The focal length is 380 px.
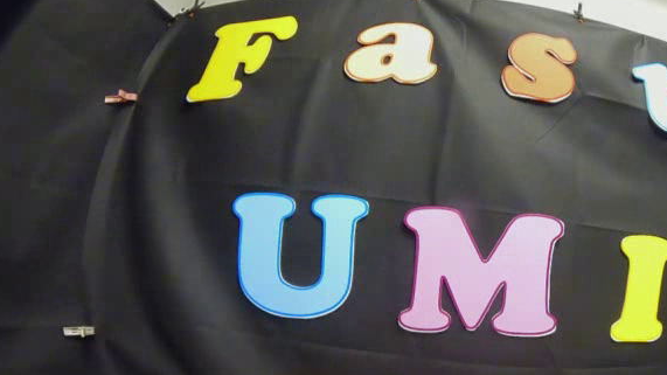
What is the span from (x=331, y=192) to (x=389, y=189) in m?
0.13

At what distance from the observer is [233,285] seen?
0.88 metres

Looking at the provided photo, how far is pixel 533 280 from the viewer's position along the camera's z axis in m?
0.70

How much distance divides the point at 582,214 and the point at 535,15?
0.72 m

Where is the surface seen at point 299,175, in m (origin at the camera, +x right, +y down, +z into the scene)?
(-0.082, -0.033, 0.916)

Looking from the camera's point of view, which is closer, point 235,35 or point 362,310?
point 362,310

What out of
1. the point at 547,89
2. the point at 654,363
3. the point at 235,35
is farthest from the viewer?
the point at 235,35

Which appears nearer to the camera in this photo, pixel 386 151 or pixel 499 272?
pixel 499 272

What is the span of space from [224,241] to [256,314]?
0.21m

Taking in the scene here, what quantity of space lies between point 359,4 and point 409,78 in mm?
392

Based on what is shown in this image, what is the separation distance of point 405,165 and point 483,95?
281 millimetres

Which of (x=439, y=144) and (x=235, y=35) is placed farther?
(x=235, y=35)

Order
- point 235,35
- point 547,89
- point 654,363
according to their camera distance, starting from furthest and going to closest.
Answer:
point 235,35 > point 547,89 > point 654,363

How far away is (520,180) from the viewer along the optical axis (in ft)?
2.58

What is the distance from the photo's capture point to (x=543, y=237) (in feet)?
2.39

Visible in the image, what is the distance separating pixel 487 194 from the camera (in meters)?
0.79

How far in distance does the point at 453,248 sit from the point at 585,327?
0.37 m

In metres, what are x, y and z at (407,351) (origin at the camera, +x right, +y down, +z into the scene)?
(0.138, 0.392, 0.729)

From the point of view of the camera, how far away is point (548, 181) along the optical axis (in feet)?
2.53

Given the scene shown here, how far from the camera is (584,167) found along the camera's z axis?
76.4 centimetres

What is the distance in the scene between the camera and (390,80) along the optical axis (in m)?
0.95

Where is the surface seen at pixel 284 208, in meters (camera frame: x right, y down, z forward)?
(-0.117, 0.051, 0.901)

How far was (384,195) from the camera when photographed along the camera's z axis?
2.798ft
